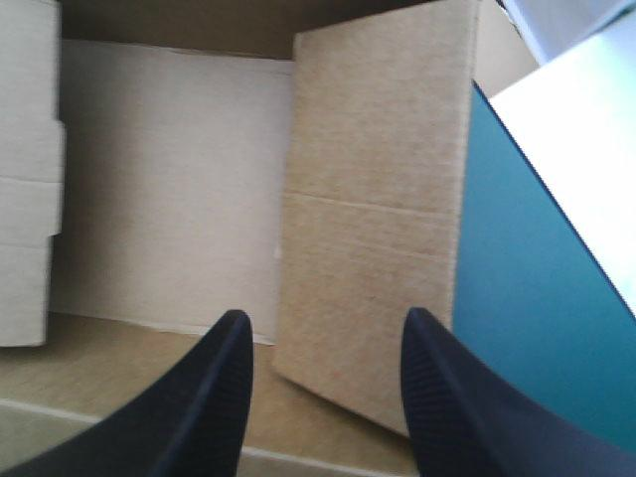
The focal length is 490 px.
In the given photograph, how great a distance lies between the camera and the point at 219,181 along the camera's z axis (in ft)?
1.046

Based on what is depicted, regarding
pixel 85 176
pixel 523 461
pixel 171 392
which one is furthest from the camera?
pixel 85 176

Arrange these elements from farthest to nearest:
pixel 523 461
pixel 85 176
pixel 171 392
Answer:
pixel 85 176
pixel 171 392
pixel 523 461

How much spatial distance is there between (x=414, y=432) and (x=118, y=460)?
0.217 feet

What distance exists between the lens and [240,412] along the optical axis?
10.7cm

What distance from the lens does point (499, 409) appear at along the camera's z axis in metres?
0.076

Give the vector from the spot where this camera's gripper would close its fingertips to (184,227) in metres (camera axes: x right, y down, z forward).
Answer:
(-0.088, -0.024, 0.199)

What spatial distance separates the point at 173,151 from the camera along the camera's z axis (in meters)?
0.323

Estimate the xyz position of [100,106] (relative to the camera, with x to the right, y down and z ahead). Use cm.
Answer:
(-14.2, -7.1, 32.5)

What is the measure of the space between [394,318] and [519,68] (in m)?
0.257

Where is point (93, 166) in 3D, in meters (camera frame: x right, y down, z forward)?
(-0.146, -0.032, 0.324)

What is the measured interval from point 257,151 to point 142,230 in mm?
92

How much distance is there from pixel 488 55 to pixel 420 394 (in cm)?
32.2

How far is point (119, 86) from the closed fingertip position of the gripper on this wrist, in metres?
0.270

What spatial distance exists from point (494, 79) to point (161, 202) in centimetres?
25.2

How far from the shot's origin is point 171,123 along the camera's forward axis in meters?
0.324

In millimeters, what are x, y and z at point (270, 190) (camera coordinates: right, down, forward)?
(-30, -16, 314)

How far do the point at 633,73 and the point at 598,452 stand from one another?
1.167 feet

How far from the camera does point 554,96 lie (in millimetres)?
347

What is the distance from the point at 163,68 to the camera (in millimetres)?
324

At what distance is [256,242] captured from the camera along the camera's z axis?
31.4 cm

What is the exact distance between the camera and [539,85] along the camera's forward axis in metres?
0.349

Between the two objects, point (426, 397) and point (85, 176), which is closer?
point (426, 397)

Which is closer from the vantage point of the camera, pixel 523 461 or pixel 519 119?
pixel 523 461

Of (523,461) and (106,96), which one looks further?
(106,96)

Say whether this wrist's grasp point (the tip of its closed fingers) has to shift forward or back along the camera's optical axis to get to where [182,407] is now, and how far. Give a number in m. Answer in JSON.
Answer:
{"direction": "back", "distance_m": 0.045}

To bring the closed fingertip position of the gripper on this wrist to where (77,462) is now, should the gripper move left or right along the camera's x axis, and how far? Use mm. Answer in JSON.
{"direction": "left", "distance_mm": 31}
